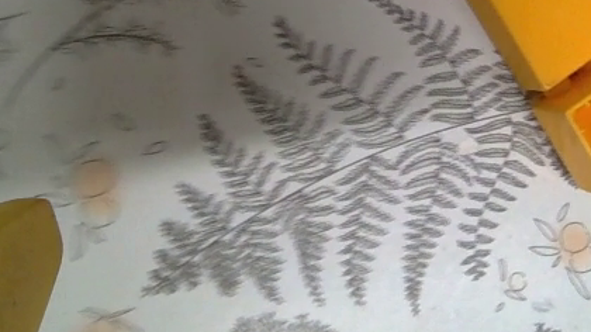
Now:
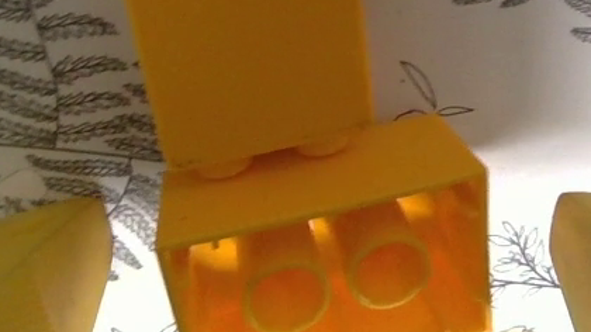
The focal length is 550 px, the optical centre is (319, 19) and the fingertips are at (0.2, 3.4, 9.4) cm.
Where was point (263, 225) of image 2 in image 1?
out of view
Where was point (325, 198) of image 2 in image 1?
out of view
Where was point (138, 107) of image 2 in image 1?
[503, 86]
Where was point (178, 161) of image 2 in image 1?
[547, 83]
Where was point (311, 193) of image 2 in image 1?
out of view
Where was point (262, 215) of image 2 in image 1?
out of view
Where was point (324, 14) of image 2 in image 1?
out of view
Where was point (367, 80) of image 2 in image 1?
out of view
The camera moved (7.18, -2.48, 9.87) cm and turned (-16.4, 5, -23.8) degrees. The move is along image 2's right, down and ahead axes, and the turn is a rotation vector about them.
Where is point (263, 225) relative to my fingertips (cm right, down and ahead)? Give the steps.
In image 1: out of view, so can't triangulate
Depth by eye ~ 7.4 cm
Right of the camera = (x - centre x) * depth / focal length = (263 - 319) * 7.4 / 550 = -0.8 cm
Down from the camera = (y - centre y) * depth / focal length = (225 - 19) * 7.4 / 550 = 2.8 cm
Offset = (right, down, depth) - fingertips = (-0.8, 2.8, 7.4) - (0.2, 3.4, 9.4) = (-1.0, -0.6, -2.0) cm
Between the fingers? maybe
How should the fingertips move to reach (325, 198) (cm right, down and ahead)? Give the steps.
In image 1: out of view, so can't triangulate
Depth by eye ~ 7.7 cm
Right of the camera = (x - centre x) * depth / focal length = (325 - 319) * 7.7 / 550 = 0.1 cm
Down from the camera = (y - centre y) * depth / focal length = (198 - 19) * 7.7 / 550 = 2.5 cm
Offset = (right, down, depth) - fingertips = (0.1, 2.5, 7.7) - (0.2, 3.4, 9.4) = (-0.1, -0.9, -1.7) cm
Between the fingers? maybe
